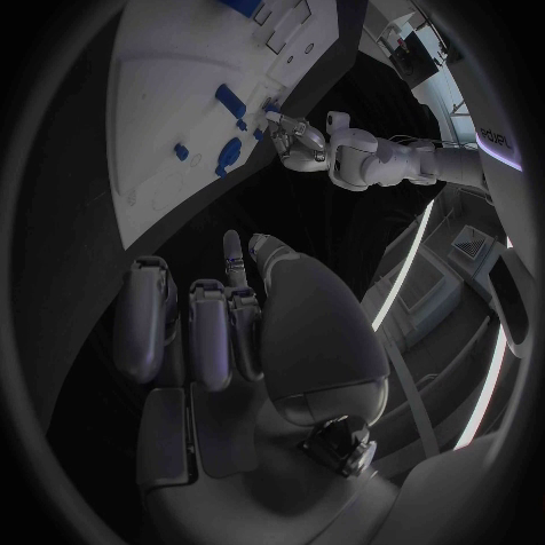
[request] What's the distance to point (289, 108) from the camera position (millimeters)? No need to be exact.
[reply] 353
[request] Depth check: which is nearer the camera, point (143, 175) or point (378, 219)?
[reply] point (143, 175)
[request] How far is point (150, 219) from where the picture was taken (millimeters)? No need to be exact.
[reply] 199
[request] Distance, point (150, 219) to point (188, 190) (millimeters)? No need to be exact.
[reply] 90
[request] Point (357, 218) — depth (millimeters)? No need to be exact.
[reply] 953
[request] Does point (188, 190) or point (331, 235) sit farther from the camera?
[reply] point (331, 235)
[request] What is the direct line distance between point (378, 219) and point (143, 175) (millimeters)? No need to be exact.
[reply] 1352
